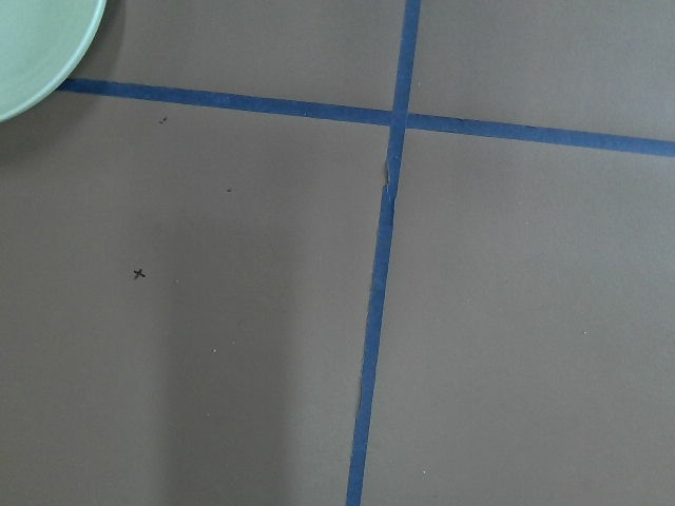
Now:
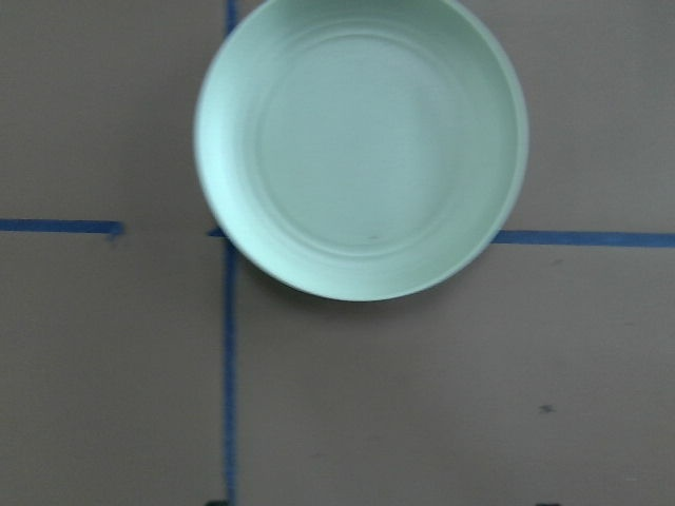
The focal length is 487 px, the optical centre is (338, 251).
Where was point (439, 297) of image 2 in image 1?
[42, 147]
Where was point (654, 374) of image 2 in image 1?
[252, 246]
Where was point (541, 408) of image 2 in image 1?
[134, 273]
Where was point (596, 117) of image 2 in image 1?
out of view
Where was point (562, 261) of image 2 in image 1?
[170, 119]
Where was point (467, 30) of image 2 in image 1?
out of view
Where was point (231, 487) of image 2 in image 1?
out of view
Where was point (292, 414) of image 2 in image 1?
out of view
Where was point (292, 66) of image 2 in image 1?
out of view
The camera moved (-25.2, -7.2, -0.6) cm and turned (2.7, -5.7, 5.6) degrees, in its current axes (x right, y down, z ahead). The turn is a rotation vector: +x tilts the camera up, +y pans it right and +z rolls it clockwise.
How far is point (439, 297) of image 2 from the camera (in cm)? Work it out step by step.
In image 1: (42, 147)
Lens distortion: small
Corrected for the turn = (42, 147) rotated by (-2.7, 5.7, -5.6) degrees = (100, 201)
Parallax in x = 100 - 439 = -339 px
Pixels from centre = 100 - 338 = -238 px
Depth = (focal length · move right - pixels from centre · move ahead) / parallax = (487 · (-25.2) - (-238) · (-0.6)) / (-339) = (-12272.4 - 142.8) / (-339) = -12415.2 / (-339) = 36.6 cm
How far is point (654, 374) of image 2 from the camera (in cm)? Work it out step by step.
In image 1: (252, 246)
Lens distortion: small
Corrected for the turn = (252, 246) rotated by (-2.7, 5.7, -5.6) degrees = (302, 275)
Parallax in x = 302 - 654 = -352 px
Pixels from centre = 302 - 338 = -36 px
Depth = (focal length · move right - pixels from centre · move ahead) / parallax = (487 · (-25.2) - (-36) · (-0.6)) / (-352) = (-12272.4 - 21.6) / (-352) = -12294 / (-352) = 34.9 cm
